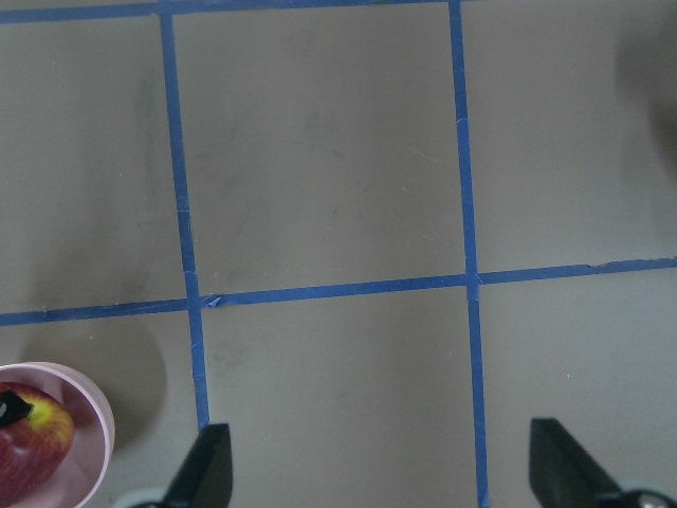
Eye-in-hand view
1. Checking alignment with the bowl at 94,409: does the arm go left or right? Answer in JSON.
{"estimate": "left"}
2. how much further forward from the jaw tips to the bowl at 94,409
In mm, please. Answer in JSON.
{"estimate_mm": 185}
